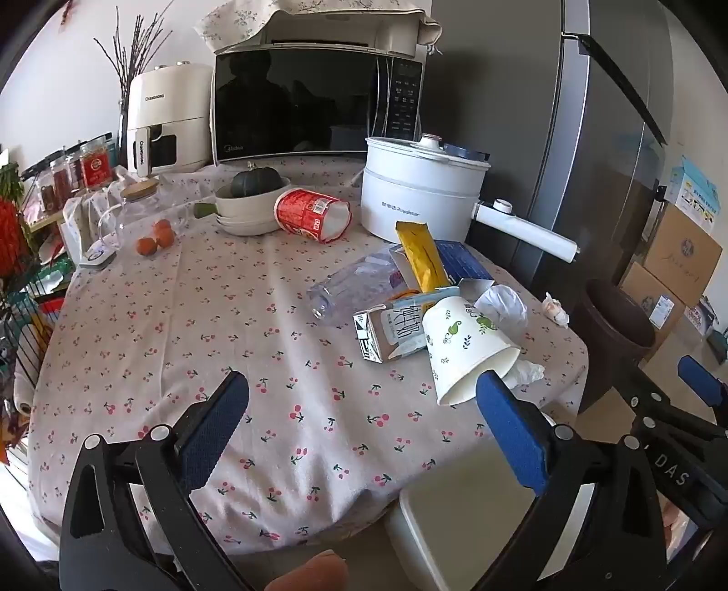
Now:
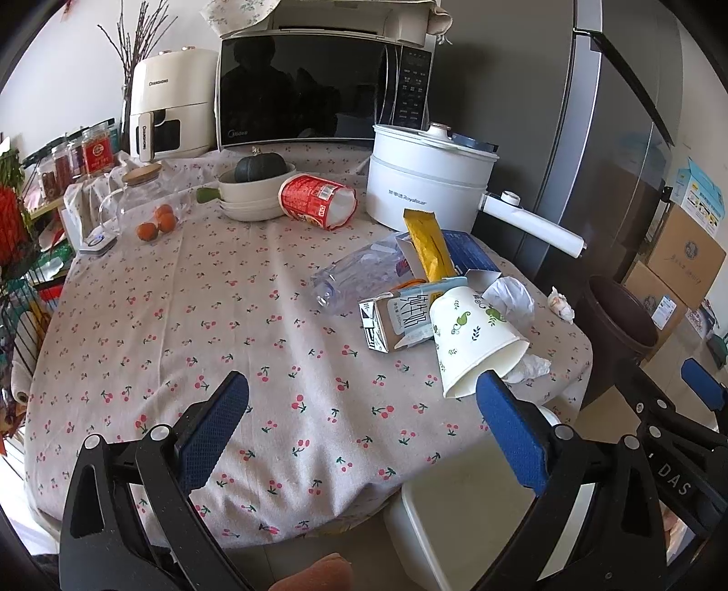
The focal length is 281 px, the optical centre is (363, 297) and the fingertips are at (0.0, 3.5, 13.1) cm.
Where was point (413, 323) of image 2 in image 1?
[407, 333]
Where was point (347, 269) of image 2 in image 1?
[342, 282]
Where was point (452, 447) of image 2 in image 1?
[448, 453]
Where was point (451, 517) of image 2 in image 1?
[450, 520]
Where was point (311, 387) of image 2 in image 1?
[308, 397]
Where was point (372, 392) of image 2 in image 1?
[368, 401]
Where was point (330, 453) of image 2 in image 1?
[327, 460]
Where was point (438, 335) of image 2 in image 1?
[431, 345]
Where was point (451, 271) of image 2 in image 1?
[444, 281]
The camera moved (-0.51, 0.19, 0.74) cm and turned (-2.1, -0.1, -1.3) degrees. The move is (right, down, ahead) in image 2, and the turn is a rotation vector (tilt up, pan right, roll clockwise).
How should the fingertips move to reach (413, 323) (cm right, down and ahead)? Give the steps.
Same point in image 1: (407, 333)
Lens distortion: small
With the camera's turn undone = (407, 333) rotated by (2.1, 0.1, 1.3) degrees = (407, 324)
Parallax in x = 407 - 413 = -6 px, too small to triangulate
Depth ≈ 27.2 cm
Right of the camera = (x - centre x) * depth / focal length = (413 - 363) * 27.2 / 281 = 4.8 cm
Down from the camera = (y - centre y) * depth / focal length = (323 - 297) * 27.2 / 281 = 2.5 cm
Offset = (right, down, depth) - fingertips = (4.8, 2.5, 27.2) - (0.0, 3.5, 13.1) = (4.8, -1.0, 14.1) cm
Would closing now pinch that exact spot? no
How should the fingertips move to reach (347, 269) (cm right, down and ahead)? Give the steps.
Same point in image 1: (342, 282)
Lens distortion: small
With the camera's turn undone = (342, 282) rotated by (2.1, 0.1, 1.3) degrees = (343, 271)
Parallax in x = 343 - 347 = -4 px, too small to triangulate
Depth ≈ 29.7 cm
Right of the camera = (x - centre x) * depth / focal length = (347 - 363) * 29.7 / 281 = -1.7 cm
Down from the camera = (y - centre y) * depth / focal length = (269 - 297) * 29.7 / 281 = -3.0 cm
Offset = (right, down, depth) - fingertips = (-1.7, -3.0, 29.7) - (0.0, 3.5, 13.1) = (-1.7, -6.5, 16.6) cm
Would closing now pinch that exact spot? no
